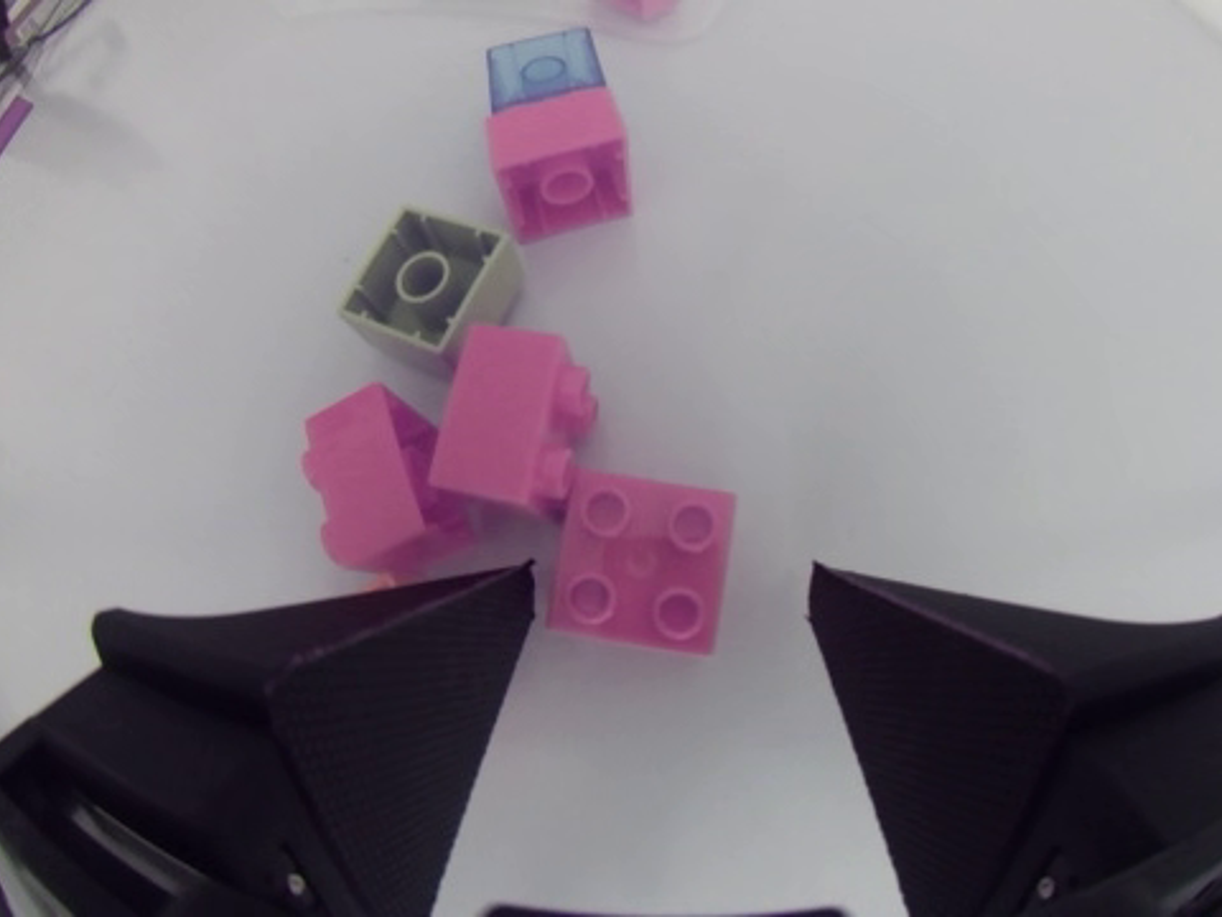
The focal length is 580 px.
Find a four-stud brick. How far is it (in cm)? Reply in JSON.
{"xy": [645, 561], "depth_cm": 10.5}
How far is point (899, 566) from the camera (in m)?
0.123
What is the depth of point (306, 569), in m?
0.118
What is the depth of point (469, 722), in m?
0.082
